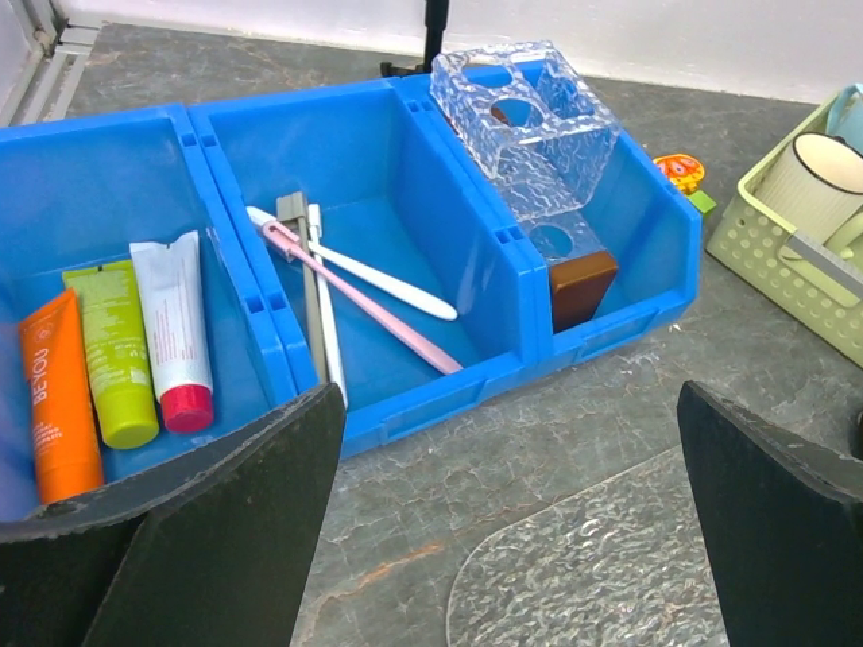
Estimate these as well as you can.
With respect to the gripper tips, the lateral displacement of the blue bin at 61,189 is 11.2 inches to the left.
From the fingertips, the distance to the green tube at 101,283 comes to 15.0 inches.
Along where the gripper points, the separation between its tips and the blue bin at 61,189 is 8.7 inches.
